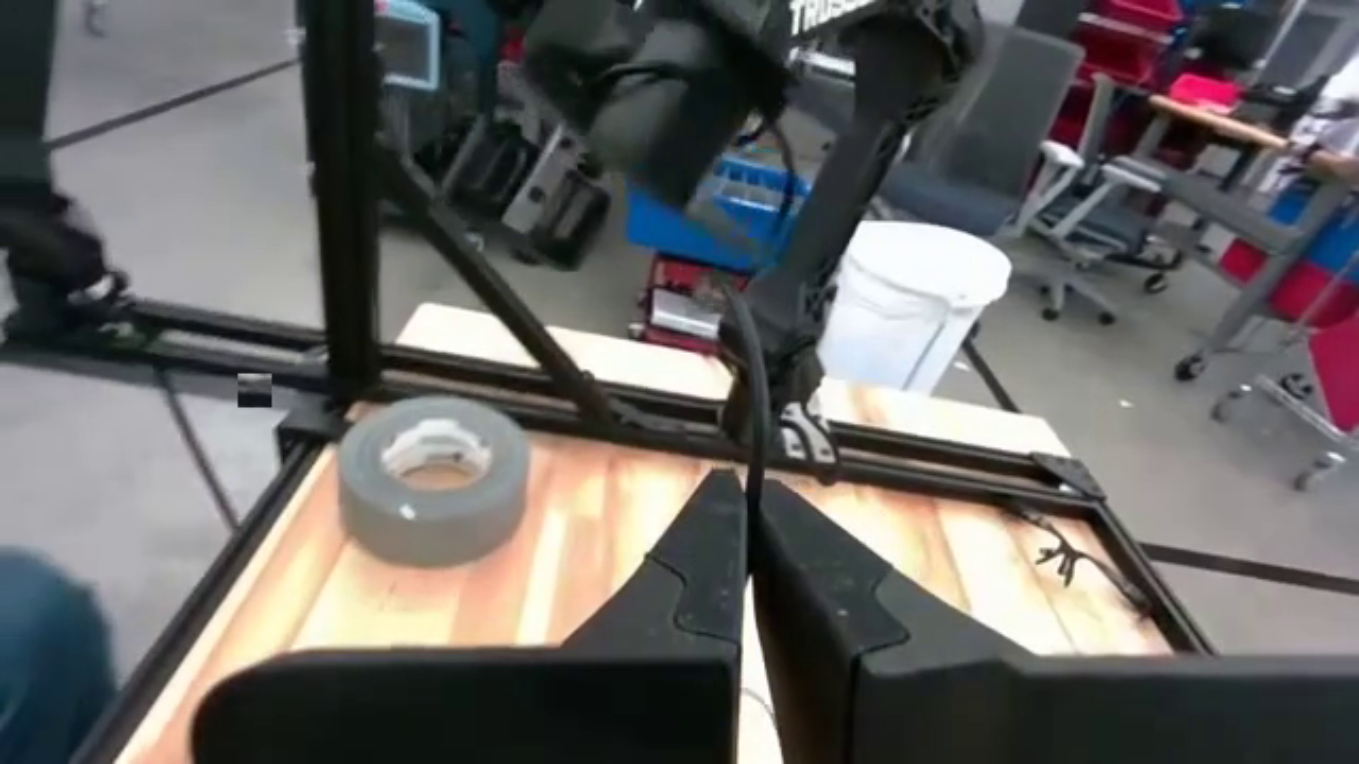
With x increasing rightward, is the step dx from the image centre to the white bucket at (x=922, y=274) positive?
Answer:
Yes.
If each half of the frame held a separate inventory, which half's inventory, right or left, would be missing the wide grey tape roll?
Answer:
Right.
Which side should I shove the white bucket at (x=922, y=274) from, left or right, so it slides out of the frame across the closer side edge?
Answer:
Left.
